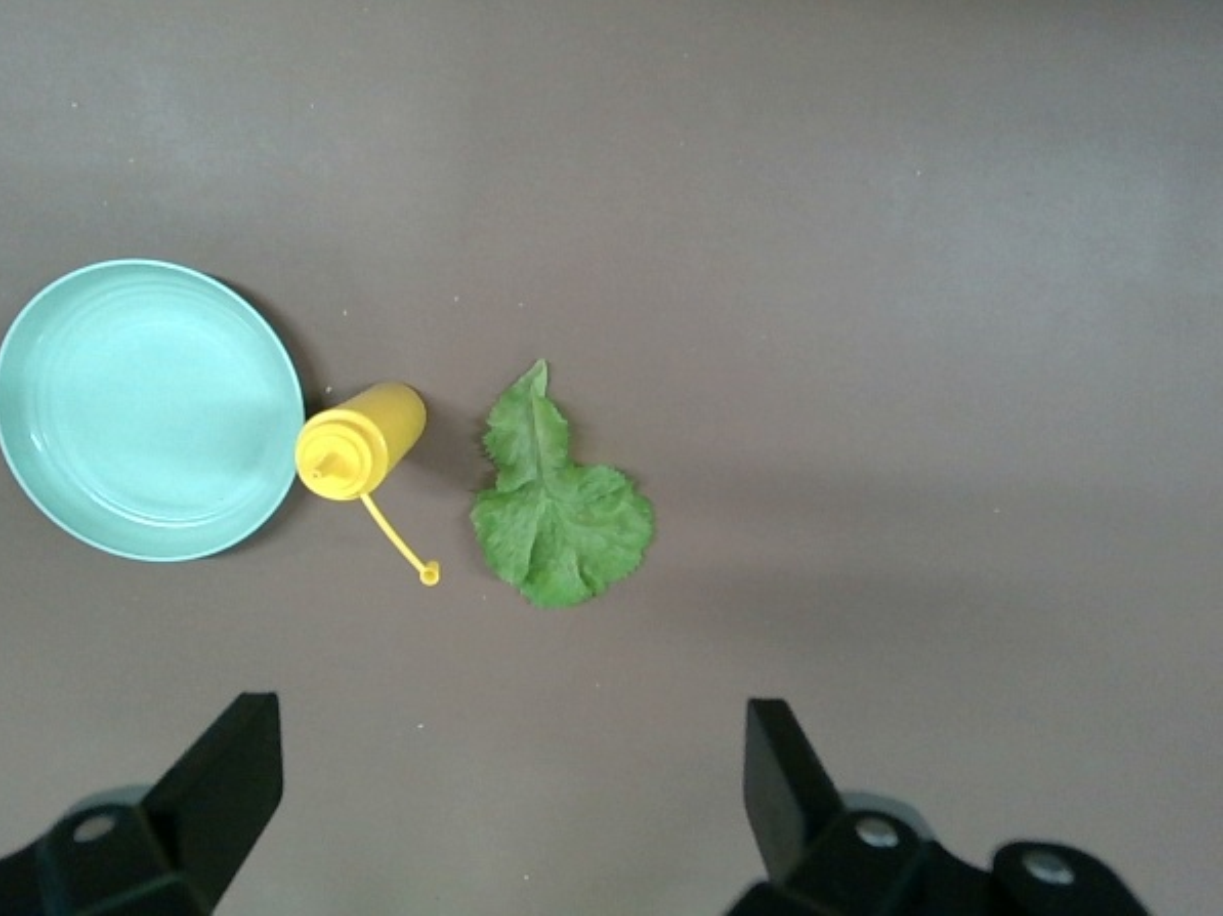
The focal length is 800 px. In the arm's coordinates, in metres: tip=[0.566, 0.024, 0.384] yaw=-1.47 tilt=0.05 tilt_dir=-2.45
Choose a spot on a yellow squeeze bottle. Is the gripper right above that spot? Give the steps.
Yellow squeeze bottle: pixel (351, 445)
Where the gripper would land: (535, 429)
Gap right in the image ≈ -0.089 m
Gap up in the image ≈ 0.015 m, after correcting for the viewing angle (in raw pixels, the point is below the landing spot)
Image right, in the arm's axes = (cos(yaw), sin(yaw)) = (cos(-1.47), sin(-1.47)) = (0.101, -0.995)
Image up, in the arm's axes = (-sin(yaw), cos(yaw)) = (0.995, 0.101)
Move = gap right * image right + gap up * image up = -0.089 * (0.101, -0.995) + 0.015 * (0.995, 0.101) = (0.006, 0.090) m
Target = tip + move = (0.566, 0.024) + (0.006, 0.090) = (0.572, 0.114) m
Distance to move = sqrt(0.006^2 + 0.090^2) = 0.090 m
Lined up (within 0.02 m)? 0.090 >= 0.02, so no
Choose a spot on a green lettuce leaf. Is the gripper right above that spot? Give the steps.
Green lettuce leaf: pixel (564, 527)
Where the gripper would land: (535, 429)
Gap right in the image ≈ 0.019 m
Gap up in the image ≈ -0.069 m
Image right, in the arm's axes = (cos(yaw), sin(yaw)) = (cos(-1.47), sin(-1.47)) = (0.101, -0.995)
Image up, in the arm's axes = (-sin(yaw), cos(yaw)) = (0.995, 0.101)
Move = gap right * image right + gap up * image up = 0.019 * (0.101, -0.995) + (-0.069) * (0.995, 0.101) = (-0.067, -0.026) m
Target = tip + move = (0.566, 0.024) + (-0.067, -0.026) = (0.499, -0.002) m
Distance to move = sqrt((-0.067)^2 + (-0.026)^2) = 0.072 m
Lined up (within 0.02 m)? 0.072 >= 0.02, so no
